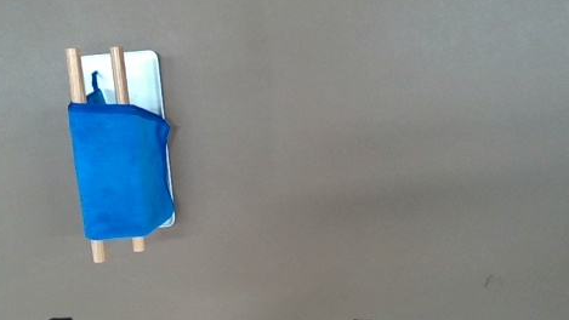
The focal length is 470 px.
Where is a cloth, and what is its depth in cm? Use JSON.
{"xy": [119, 141], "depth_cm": 52.8}
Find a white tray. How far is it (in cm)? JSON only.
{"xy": [143, 69], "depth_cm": 62.5}
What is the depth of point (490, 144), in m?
0.652
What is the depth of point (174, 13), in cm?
62.2
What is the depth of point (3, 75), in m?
0.633
